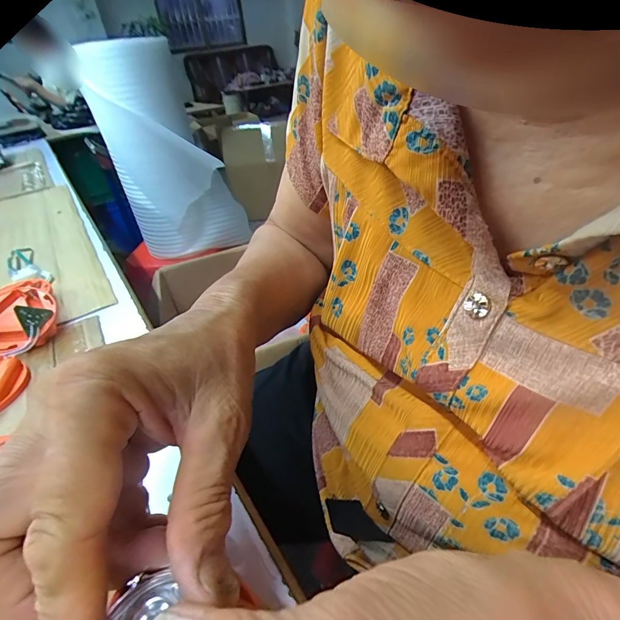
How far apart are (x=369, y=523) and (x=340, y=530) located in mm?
30

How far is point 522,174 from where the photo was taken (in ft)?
0.513

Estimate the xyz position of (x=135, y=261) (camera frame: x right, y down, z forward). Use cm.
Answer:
(-49.4, -13.8, 103.2)

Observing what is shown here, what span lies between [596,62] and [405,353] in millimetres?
150

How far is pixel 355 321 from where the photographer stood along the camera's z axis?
0.256 m

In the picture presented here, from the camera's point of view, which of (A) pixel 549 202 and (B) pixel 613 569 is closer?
(A) pixel 549 202

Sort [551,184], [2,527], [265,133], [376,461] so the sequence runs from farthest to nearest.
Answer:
[265,133], [376,461], [551,184], [2,527]

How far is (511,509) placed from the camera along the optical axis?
0.616 ft

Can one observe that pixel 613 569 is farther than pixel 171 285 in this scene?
No

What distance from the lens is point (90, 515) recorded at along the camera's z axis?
110mm

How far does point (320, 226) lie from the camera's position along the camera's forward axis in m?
0.336

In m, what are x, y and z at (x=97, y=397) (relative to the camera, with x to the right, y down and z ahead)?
(-0.070, 0.029, 0.120)

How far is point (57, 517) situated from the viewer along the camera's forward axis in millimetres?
106

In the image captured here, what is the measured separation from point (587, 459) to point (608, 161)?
0.117 m

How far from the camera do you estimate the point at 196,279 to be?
2.814 ft

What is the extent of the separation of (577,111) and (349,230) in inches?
5.20

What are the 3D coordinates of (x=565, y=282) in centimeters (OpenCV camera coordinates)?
(10.5, -1.1, 15.0)

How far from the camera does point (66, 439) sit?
0.375 ft

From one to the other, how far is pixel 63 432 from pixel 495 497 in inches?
7.86

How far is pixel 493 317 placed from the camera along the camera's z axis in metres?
0.174

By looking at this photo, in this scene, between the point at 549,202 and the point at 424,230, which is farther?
the point at 424,230

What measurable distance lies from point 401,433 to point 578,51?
7.92 inches

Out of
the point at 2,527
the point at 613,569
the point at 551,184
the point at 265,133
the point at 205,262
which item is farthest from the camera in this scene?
the point at 265,133
